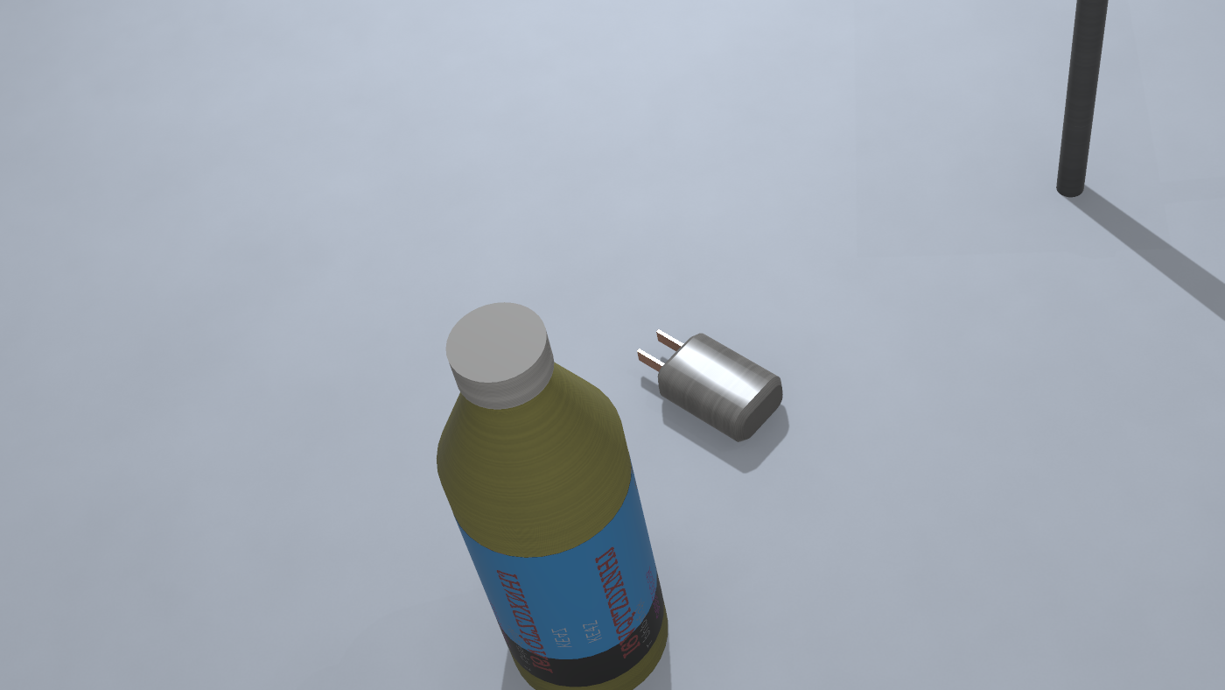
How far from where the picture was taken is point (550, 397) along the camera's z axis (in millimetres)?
468

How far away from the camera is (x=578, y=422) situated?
477mm

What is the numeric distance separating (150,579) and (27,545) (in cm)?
6.2

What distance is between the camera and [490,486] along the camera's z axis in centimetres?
47.6

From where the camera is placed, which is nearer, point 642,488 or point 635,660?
point 635,660

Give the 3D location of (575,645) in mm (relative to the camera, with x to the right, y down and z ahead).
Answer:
(-13, 104, 539)

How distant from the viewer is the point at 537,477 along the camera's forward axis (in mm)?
473

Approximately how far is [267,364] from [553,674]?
0.223 meters

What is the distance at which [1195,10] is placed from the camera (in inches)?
29.82

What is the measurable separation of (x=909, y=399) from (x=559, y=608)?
0.640 ft

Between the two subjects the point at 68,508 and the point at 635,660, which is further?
the point at 68,508

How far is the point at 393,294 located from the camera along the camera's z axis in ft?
2.350

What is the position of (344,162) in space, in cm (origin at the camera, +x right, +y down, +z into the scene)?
(-13.3, -9.1, 77.7)

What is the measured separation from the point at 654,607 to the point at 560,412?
4.67 inches

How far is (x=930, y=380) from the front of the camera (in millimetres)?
643

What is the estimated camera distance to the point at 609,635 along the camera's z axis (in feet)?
1.773
